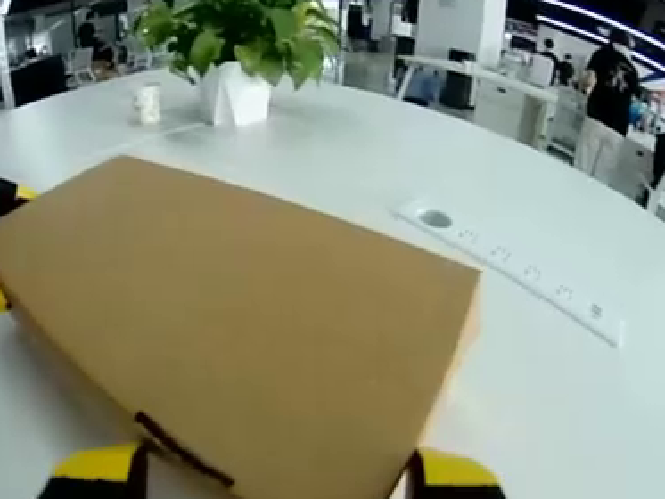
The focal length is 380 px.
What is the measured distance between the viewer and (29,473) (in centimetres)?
13.4

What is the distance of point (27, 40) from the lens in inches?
155.31

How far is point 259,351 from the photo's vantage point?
0.406 feet

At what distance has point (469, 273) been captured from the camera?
172 millimetres

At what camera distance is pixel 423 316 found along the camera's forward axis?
0.145m

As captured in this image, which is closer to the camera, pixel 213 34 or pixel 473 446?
pixel 473 446

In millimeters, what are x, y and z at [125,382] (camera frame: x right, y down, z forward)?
(-68, 44, 106)

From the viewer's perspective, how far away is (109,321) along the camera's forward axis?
0.126m

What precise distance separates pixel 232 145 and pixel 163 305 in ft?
1.616

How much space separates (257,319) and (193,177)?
13.4 centimetres

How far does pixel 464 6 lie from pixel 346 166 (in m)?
5.444

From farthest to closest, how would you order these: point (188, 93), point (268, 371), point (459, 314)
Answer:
point (188, 93)
point (459, 314)
point (268, 371)

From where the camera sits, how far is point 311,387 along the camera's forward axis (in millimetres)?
114

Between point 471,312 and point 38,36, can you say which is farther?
point 38,36

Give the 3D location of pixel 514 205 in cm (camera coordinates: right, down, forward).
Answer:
(26.5, -6.5, 49.9)

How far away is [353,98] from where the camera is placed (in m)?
0.968

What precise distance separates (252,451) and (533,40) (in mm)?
7242

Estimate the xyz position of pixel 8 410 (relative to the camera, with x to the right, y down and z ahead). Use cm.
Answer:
(-21.0, 10.6, 16.1)

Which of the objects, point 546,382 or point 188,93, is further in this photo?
point 188,93

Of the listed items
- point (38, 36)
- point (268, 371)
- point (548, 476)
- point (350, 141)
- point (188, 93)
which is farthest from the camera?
point (38, 36)

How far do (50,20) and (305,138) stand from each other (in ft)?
22.416

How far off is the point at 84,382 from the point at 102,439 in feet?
0.300

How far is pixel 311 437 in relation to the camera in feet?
0.326
